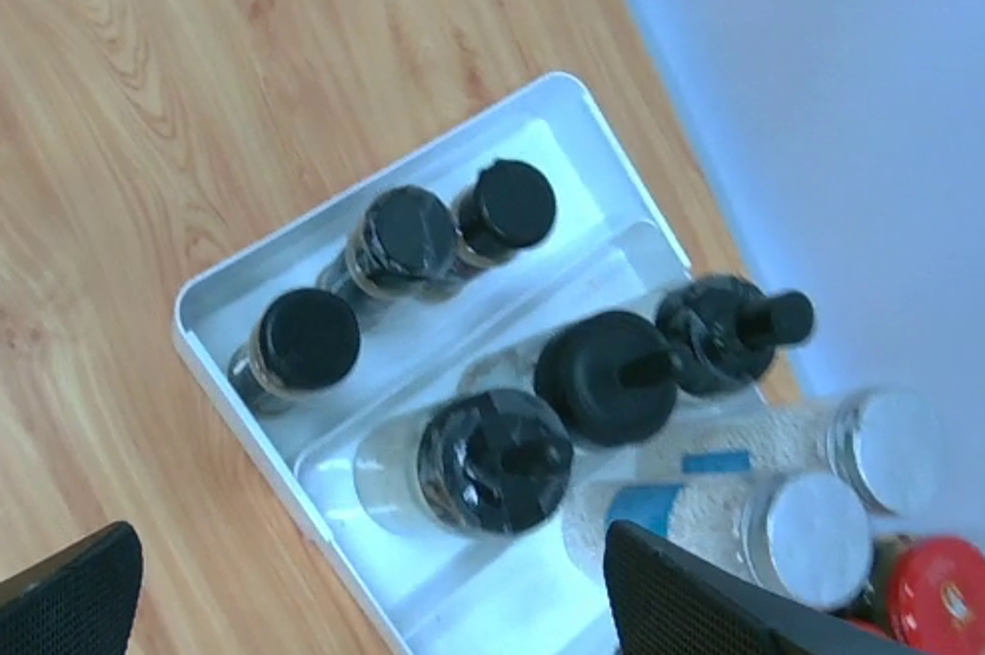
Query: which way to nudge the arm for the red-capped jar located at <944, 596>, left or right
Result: right
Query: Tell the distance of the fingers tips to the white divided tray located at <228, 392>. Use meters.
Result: 0.219
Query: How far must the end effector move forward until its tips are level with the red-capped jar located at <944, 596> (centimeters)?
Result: 9.1
